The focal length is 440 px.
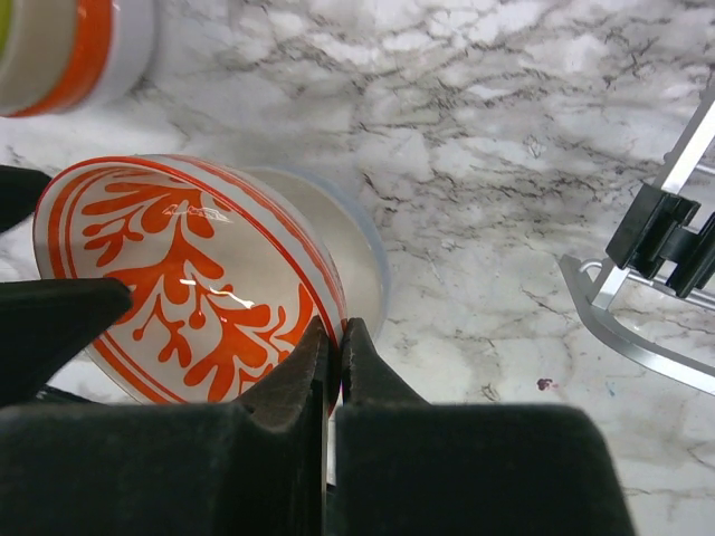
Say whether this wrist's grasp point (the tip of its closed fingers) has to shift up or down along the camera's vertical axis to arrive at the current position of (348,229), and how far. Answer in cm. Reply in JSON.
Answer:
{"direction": "up", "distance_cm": 3.9}

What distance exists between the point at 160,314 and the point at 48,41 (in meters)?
0.12

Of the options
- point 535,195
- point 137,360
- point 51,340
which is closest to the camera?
point 51,340

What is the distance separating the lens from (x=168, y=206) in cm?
16.3

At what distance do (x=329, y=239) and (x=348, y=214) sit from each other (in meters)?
0.01

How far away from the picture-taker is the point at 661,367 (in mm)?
149

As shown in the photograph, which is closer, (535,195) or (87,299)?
(87,299)

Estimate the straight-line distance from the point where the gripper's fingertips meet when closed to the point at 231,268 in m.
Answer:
0.06

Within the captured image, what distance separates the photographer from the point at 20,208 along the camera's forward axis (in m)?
0.17

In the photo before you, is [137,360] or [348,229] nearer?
[137,360]

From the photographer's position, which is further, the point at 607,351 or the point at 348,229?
the point at 607,351

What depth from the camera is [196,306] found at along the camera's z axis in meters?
0.19

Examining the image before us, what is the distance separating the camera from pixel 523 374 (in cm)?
26.9

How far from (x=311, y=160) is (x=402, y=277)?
0.09 metres

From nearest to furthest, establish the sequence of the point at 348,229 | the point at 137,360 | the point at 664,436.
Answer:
the point at 137,360
the point at 348,229
the point at 664,436

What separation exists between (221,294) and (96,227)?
5.5cm

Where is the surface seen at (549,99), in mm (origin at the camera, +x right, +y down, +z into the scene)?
(93, -85, 215)

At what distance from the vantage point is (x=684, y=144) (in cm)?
15.1

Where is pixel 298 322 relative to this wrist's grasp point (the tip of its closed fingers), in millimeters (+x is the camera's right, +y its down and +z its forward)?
(-19, 1, 29)

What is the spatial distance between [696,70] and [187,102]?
0.27 m

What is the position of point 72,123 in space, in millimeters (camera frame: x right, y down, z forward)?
(-200, -102, 300)

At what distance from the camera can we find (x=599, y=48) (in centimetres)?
20.2

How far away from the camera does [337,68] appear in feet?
0.78

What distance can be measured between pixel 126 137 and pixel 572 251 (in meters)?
0.29

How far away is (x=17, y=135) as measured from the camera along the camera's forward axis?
1.041 feet

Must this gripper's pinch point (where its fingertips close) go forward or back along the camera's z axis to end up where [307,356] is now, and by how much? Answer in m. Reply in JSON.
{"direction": "back", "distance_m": 0.042}

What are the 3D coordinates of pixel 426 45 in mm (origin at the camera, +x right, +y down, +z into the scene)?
(33, -115, 222)
